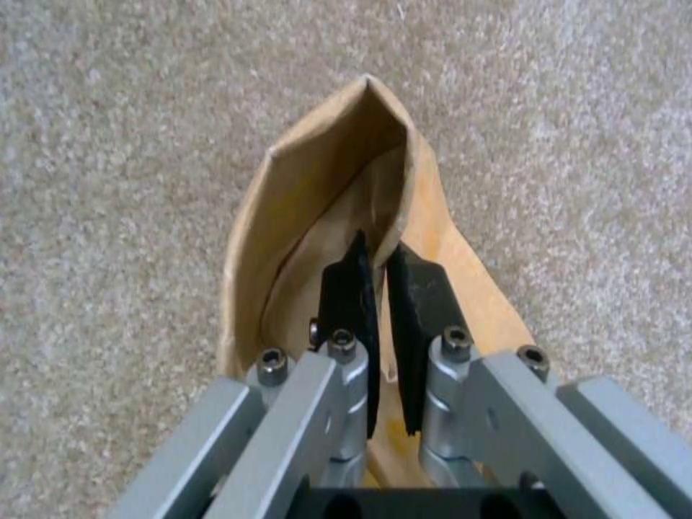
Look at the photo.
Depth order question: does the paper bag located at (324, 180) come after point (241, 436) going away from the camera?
yes
